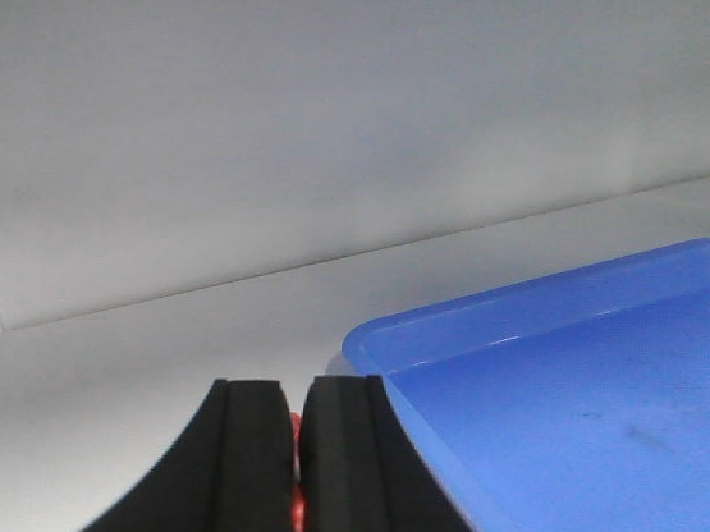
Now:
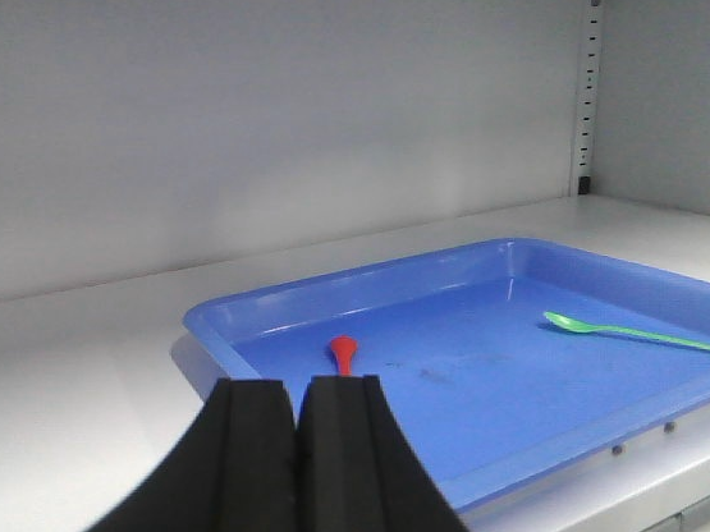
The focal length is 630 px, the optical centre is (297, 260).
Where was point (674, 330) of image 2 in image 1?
out of view
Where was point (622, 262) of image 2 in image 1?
out of view
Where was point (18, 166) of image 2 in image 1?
[158, 165]
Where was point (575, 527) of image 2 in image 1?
out of view
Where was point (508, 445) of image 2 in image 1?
out of view
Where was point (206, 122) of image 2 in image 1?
[349, 104]
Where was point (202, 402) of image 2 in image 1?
hidden
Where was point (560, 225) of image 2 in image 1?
out of view
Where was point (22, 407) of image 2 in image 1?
hidden
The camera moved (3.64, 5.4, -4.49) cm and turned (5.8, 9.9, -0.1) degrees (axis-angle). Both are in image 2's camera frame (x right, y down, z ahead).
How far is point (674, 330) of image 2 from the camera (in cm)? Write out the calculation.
Same point in image 1: out of view, so can't triangulate
Depth by eye ≈ 42.9 cm
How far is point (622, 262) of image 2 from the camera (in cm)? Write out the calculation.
Same point in image 1: out of view, so can't triangulate
Depth by eye ≈ 48.4 cm
